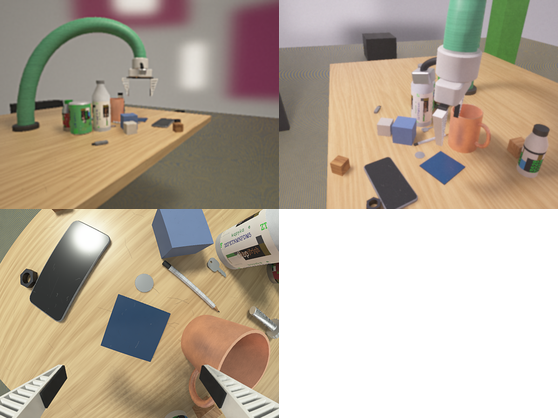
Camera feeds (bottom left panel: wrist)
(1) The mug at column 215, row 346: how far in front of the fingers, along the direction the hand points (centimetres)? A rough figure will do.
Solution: Approx. 3 cm.
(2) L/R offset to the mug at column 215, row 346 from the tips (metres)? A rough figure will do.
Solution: Right: 0.08 m.
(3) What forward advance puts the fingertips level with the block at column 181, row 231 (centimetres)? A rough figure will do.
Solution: Approx. 7 cm.
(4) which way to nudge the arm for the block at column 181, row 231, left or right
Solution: Right.
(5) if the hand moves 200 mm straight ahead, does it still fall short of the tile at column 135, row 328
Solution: No.
